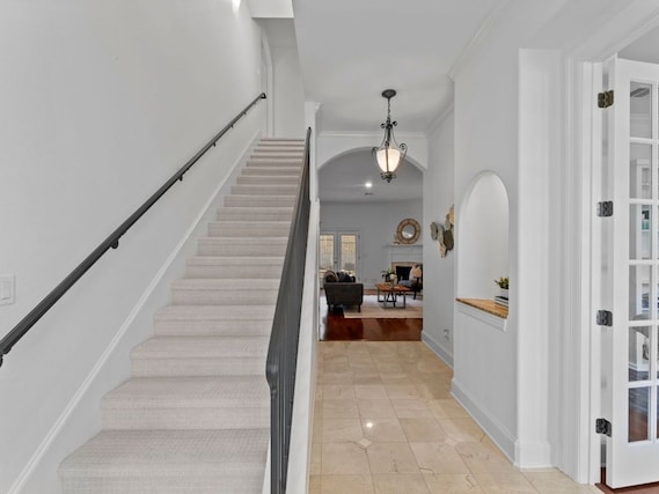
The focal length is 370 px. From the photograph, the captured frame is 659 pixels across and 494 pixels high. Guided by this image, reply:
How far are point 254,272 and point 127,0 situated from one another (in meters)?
1.95

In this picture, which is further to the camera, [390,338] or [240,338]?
[390,338]

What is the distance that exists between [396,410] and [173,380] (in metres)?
1.91

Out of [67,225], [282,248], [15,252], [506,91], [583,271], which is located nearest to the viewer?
[15,252]

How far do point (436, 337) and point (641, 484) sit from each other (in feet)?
9.44

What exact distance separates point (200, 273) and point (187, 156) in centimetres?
101

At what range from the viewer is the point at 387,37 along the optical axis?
116 inches

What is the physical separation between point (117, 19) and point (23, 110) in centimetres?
100

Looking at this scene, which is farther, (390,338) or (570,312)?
(390,338)

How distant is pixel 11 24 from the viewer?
4.64 feet

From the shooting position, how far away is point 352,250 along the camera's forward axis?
13.2 metres

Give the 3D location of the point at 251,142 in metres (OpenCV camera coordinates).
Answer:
(-1.12, -1.51, 5.31)

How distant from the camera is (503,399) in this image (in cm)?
255

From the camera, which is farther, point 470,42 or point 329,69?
point 329,69

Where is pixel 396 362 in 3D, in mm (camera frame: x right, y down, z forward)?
(835, 1434, 4514)

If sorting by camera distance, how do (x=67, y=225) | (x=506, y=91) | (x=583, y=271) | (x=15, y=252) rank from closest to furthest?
1. (x=15, y=252)
2. (x=67, y=225)
3. (x=583, y=271)
4. (x=506, y=91)

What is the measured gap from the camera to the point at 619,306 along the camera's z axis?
2.09 meters

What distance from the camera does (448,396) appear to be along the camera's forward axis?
3.44m

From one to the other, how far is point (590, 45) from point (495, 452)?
2631 millimetres

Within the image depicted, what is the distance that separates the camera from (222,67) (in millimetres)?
4100

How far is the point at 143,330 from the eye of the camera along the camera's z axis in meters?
2.33

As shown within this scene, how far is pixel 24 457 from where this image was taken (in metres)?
1.46

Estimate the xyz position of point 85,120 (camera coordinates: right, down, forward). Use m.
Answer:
(-1.22, -0.63, 1.85)
